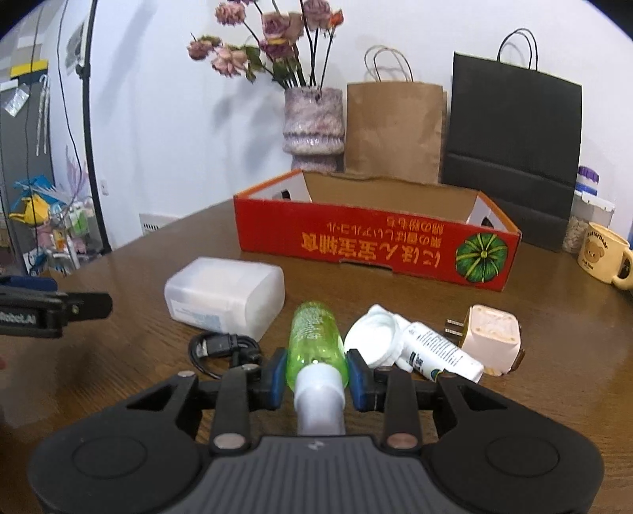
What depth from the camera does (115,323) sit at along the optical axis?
0.233 meters

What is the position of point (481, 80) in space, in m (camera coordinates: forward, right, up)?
(0.355, 0.284, 0.356)

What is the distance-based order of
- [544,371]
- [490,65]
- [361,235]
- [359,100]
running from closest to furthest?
1. [544,371]
2. [361,235]
3. [490,65]
4. [359,100]

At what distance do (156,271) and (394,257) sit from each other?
0.282 m

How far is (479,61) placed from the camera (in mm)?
340

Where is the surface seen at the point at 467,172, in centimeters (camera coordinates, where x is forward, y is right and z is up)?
(44.4, 26.5, 20.1)

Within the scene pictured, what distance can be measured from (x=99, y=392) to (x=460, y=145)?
589 millimetres

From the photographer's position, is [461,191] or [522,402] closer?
[522,402]

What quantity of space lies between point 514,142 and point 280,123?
556 mm

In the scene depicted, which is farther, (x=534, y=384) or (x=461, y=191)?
(x=461, y=191)

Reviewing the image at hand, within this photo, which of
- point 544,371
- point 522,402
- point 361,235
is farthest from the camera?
point 361,235

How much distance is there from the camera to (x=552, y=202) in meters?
0.382

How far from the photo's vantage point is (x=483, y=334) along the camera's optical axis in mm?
179

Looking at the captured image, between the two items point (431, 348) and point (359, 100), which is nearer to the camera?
point (431, 348)

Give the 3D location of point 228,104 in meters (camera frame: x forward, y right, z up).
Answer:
(0.711, -0.260, 0.527)

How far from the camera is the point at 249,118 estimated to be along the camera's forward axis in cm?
70.6

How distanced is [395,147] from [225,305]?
0.486m

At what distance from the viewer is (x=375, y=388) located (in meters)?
0.094

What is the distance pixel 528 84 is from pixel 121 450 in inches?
24.26

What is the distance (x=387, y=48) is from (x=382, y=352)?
0.642 metres

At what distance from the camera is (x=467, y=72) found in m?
0.361

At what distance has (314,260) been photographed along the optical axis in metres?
0.345

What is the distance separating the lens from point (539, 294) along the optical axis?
0.934 ft
